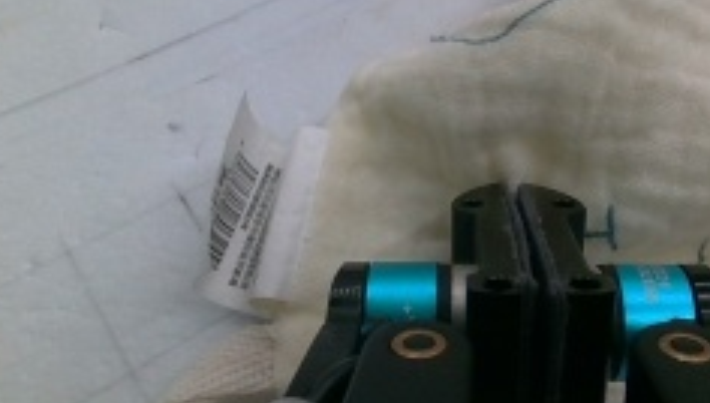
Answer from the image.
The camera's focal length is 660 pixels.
* **the white label at [248, 203] distance from lens:** 106 mm
* **depth reading for point [543, 209]:** 91 mm
* **point [52, 25] distance to camera:** 139 mm
* **camera range to point [672, 85]:** 94 mm
* **point-to-point distance the white label at [248, 203]–point [543, 209]:** 46 mm
* **point [58, 61] depth from viewpoint:** 134 mm
